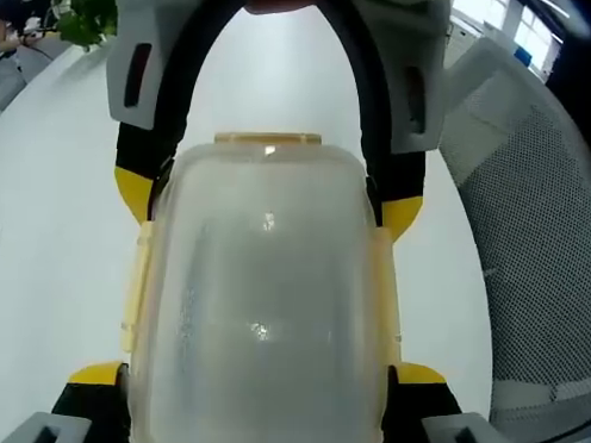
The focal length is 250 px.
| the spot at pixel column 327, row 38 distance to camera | 42 cm |
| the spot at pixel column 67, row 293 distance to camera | 14 cm |
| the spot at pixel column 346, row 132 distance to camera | 25 cm |
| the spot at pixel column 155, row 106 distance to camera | 7 cm |
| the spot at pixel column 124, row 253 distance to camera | 17 cm |
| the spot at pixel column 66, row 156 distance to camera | 22 cm |
